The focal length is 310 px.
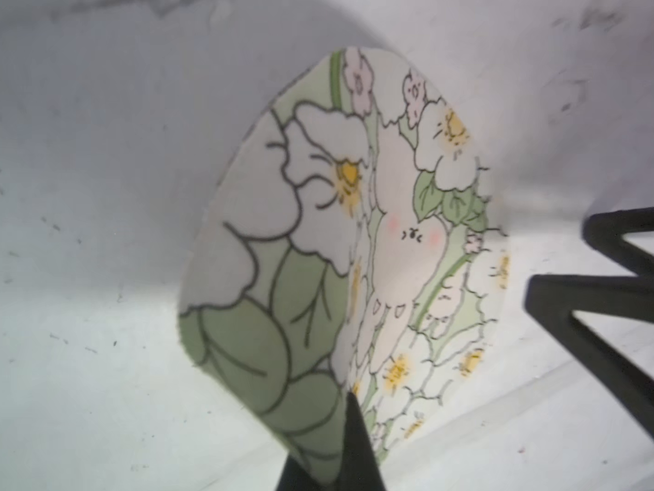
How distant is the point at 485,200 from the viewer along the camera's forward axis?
5.63 inches

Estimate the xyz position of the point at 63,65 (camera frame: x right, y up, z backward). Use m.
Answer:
(-0.083, 0.053, -0.098)

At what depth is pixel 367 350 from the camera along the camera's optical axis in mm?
124

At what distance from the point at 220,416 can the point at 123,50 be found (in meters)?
0.142

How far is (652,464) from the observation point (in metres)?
0.245

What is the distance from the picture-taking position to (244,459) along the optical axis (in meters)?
0.158

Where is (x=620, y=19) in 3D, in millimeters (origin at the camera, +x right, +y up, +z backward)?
(132, 95, -132)

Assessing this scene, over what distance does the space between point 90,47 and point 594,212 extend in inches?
9.05

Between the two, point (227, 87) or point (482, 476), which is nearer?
point (227, 87)

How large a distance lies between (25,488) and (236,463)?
8.5cm

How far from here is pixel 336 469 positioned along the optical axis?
0.065 metres

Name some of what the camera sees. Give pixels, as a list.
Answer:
- floral coaster (330, 249)

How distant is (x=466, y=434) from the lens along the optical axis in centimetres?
18.8

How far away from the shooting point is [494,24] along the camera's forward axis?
121 millimetres

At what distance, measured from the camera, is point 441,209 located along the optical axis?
131 millimetres

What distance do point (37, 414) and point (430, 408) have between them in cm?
17.6

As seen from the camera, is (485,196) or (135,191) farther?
(485,196)
